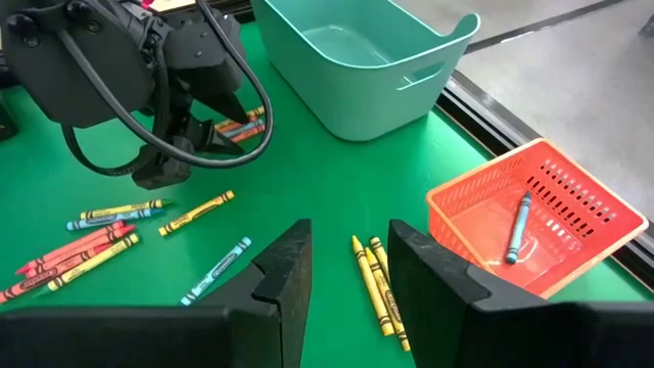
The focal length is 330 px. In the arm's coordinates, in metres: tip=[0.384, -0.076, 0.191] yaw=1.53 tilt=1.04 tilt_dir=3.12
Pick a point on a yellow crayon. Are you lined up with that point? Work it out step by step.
Yellow crayon: at (189, 218)
Where the gripper would land if it went straight down: (343, 361)
Gap right in the image ≈ -0.148 m
Gap up in the image ≈ 0.125 m
Image right, in the arm's axes = (cos(yaw), sin(yaw)) = (cos(1.53), sin(1.53)) = (0.041, 0.999)
Image up, in the arm's axes = (-sin(yaw), cos(yaw)) = (-0.999, 0.041)
Move = gap right × image right + gap up × image up = -0.148 × (0.041, 0.999) + 0.125 × (-0.999, 0.041) = (-0.131, -0.143) m
Goal = tip + move = (0.384, -0.076) + (-0.131, -0.143) = (0.253, -0.219) m
Distance to move = √((-0.131)² + (-0.143)²) = 0.194 m
Lined up (within 0.02 m)? 0.194 ≥ 0.02, so no
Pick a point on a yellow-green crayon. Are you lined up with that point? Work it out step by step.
Yellow-green crayon: at (159, 203)
Where the gripper would land if it went straight down: (343, 361)
Gap right in the image ≈ -0.182 m
Gap up in the image ≈ 0.141 m
Image right, in the arm's axes = (cos(yaw), sin(yaw)) = (cos(1.53), sin(1.53)) = (0.041, 0.999)
Image up, in the arm's axes = (-sin(yaw), cos(yaw)) = (-0.999, 0.041)
Move = gap right × image right + gap up × image up = -0.182 × (0.041, 0.999) + 0.141 × (-0.999, 0.041) = (-0.148, -0.176) m
Goal = tip + move = (0.384, -0.076) + (-0.148, -0.176) = (0.236, -0.252) m
Distance to move = √((-0.148)² + (-0.176)²) = 0.230 m
Lined up (within 0.02 m)? 0.230 ≥ 0.02, so no
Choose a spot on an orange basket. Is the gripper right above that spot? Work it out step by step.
Orange basket: at (582, 221)
Where the gripper would land if it went straight down: (343, 361)
Gap right in the image ≈ 0.231 m
Gap up in the image ≈ 0.114 m
Image right, in the arm's axes = (cos(yaw), sin(yaw)) = (cos(1.53), sin(1.53)) = (0.041, 0.999)
Image up, in the arm's axes = (-sin(yaw), cos(yaw)) = (-0.999, 0.041)
Move = gap right × image right + gap up × image up = 0.231 × (0.041, 0.999) + 0.114 × (-0.999, 0.041) = (-0.104, 0.235) m
Goal = tip + move = (0.384, -0.076) + (-0.104, 0.235) = (0.280, 0.159) m
Distance to move = √((-0.104)² + 0.235²) = 0.257 m
Lined up (within 0.02 m)? 0.257 ≥ 0.02, so no
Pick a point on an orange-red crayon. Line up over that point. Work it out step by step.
Orange-red crayon: at (117, 225)
Where the gripper would land if it went straight down: (343, 361)
Gap right in the image ≈ -0.217 m
Gap up in the image ≈ 0.115 m
Image right, in the arm's axes = (cos(yaw), sin(yaw)) = (cos(1.53), sin(1.53)) = (0.041, 0.999)
Image up, in the arm's axes = (-sin(yaw), cos(yaw)) = (-0.999, 0.041)
Move = gap right × image right + gap up × image up = -0.217 × (0.041, 0.999) + 0.115 × (-0.999, 0.041) = (-0.124, -0.212) m
Goal = tip + move = (0.384, -0.076) + (-0.124, -0.212) = (0.260, -0.288) m
Distance to move = √((-0.124)² + (-0.212)²) = 0.246 m
Already lined up (within 0.02 m)? 0.246 ≥ 0.02, so no
